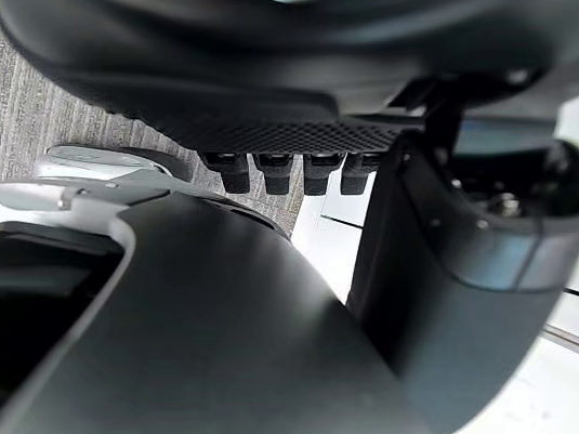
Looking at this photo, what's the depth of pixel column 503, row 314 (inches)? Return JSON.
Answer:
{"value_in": 1.9}
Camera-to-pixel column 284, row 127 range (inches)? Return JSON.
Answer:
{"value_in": 3.0}
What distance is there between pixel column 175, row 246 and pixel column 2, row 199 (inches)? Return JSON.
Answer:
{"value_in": 2.3}
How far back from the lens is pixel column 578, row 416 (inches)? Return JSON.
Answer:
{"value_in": 6.9}
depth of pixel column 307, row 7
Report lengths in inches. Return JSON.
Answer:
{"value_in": 1.6}
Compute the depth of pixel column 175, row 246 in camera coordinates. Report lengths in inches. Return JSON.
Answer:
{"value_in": 2.9}
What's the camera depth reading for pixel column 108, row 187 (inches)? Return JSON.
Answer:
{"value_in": 4.3}
